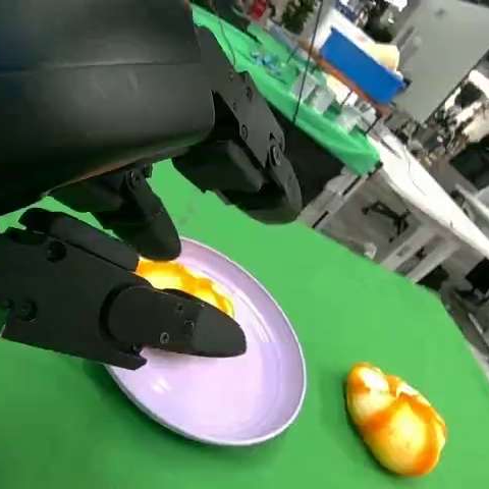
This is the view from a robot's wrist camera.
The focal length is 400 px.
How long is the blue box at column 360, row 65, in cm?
close to 23.4cm

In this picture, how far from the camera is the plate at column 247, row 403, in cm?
It's about 31.1cm away.

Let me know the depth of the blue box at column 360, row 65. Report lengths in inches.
40.7in or so.

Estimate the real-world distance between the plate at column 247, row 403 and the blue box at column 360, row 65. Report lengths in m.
My estimate is 0.994m.

